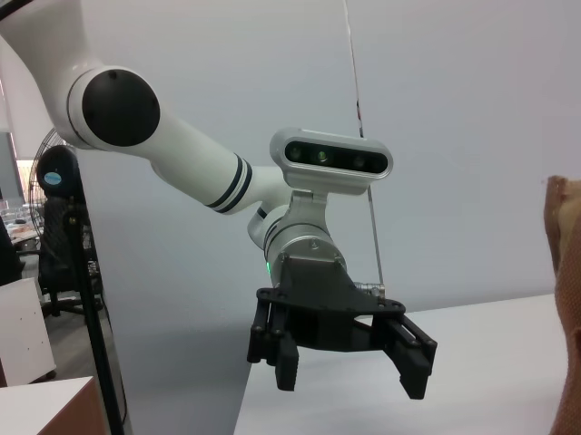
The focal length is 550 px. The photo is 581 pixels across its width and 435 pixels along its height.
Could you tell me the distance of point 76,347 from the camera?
12.933ft

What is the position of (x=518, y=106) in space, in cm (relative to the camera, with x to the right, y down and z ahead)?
(31.4, -15.9, 78.5)

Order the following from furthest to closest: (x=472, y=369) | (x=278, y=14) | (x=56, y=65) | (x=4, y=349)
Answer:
(x=4, y=349) > (x=278, y=14) > (x=472, y=369) > (x=56, y=65)

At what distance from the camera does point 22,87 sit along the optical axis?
486.4 cm

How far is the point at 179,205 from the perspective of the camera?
835 millimetres

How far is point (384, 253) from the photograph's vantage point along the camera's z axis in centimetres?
83.1

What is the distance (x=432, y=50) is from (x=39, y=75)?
0.539m

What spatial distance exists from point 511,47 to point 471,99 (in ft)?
0.283

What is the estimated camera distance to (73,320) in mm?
4716

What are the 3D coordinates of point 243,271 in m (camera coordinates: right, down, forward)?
(-0.082, 0.081, 0.845)

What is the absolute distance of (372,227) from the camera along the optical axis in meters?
0.825

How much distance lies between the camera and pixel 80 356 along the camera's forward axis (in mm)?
3739

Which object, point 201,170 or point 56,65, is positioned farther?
point 201,170

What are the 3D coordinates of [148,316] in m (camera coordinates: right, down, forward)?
(-0.232, 0.154, 0.864)

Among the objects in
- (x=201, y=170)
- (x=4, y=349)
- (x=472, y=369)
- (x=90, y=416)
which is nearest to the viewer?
(x=201, y=170)

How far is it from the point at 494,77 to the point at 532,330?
35.1cm

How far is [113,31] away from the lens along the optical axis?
0.796 m

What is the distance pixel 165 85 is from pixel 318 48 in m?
0.228

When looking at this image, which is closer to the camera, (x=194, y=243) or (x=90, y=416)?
(x=194, y=243)

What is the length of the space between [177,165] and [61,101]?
0.109 metres

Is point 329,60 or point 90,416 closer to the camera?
point 329,60

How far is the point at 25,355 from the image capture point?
11.187 feet

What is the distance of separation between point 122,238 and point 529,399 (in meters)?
0.602
